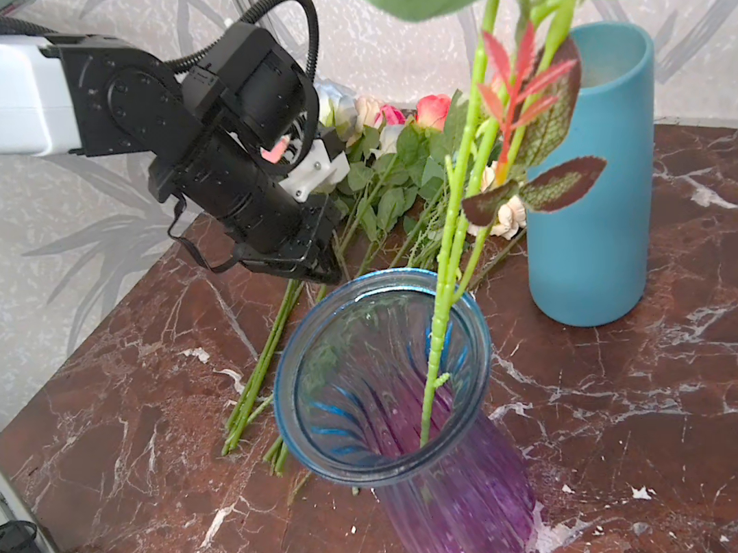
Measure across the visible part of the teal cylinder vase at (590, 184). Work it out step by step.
Physical span ~ 21.8 cm
Endpoints: (582, 326), (600, 23)
Span in pixels = sqrt((600 - 582)**2 + (326 - 23)**2) = 304 px
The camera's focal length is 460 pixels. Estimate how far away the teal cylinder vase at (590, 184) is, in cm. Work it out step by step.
Distance from the camera = focal length * physical span / span in pixels = 460 * 21.8 / 304 = 33.0 cm
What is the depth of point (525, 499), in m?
0.325
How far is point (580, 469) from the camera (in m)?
0.361
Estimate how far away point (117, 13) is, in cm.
65.9
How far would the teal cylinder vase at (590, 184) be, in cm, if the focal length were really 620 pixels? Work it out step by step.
Distance from the camera = focal length * physical span / span in pixels = 620 * 21.8 / 304 = 44.5 cm
